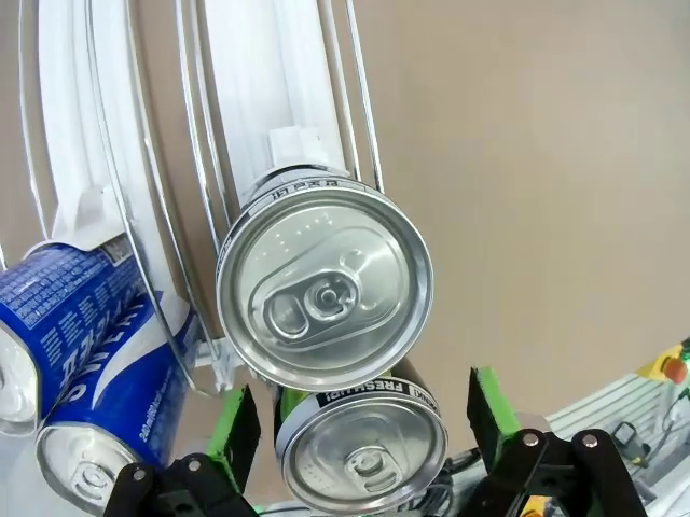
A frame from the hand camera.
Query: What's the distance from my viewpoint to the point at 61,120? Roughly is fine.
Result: 185 mm.
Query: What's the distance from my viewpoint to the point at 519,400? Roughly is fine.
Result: 311 mm.
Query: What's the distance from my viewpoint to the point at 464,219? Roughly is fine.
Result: 255 mm.
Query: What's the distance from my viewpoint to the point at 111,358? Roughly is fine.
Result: 142 mm.
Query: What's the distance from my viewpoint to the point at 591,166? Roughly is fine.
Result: 263 mm.
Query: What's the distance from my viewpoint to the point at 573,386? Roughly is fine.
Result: 322 mm.
